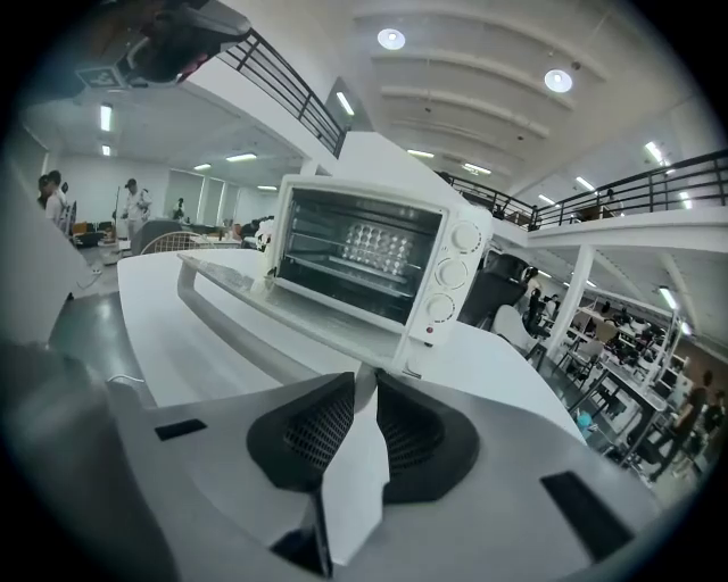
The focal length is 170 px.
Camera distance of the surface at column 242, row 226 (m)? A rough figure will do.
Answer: Somewhere near 4.0 meters.
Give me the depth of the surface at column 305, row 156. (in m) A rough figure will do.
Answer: Around 2.7 meters.
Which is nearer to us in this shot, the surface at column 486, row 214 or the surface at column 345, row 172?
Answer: Going with the surface at column 486, row 214.
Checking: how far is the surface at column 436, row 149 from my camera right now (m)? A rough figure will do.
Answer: Somewhere near 5.7 meters.
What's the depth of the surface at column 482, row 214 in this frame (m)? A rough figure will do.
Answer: Roughly 0.2 meters.
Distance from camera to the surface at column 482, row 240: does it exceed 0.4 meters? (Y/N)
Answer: N.
